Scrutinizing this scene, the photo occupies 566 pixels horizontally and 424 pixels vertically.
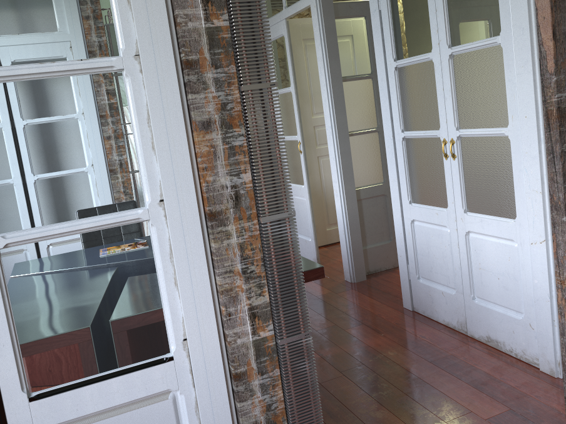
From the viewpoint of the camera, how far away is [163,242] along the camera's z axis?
5.33ft

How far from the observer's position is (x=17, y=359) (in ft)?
4.98

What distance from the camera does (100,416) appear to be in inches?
64.1

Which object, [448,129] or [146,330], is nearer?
[146,330]

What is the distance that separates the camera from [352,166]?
429 centimetres

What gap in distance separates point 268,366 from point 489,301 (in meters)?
1.68

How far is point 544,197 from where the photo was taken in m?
2.49

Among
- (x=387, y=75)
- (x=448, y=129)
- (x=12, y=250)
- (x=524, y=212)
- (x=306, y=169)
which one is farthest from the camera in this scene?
(x=306, y=169)

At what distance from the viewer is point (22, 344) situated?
60.0 inches

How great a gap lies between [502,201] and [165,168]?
1.85 metres

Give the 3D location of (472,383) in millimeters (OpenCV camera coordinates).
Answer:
(910, 821, 2704)

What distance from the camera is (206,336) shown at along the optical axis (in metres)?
1.70

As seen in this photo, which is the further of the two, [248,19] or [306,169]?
[306,169]

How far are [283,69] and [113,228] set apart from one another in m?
3.59

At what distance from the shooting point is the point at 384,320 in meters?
3.60

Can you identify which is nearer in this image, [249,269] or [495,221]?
[249,269]

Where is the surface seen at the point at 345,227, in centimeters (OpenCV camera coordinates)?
(49, 12, 436)

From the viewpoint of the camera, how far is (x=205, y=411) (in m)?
1.72

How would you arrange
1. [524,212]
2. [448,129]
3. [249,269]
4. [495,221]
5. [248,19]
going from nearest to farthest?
[248,19] < [249,269] < [524,212] < [495,221] < [448,129]

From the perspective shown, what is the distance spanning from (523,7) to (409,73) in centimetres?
93

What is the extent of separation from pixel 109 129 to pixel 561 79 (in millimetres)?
1584

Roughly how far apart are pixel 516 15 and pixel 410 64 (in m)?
0.85

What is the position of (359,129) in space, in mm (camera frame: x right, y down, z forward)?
(613, -664, 4404)
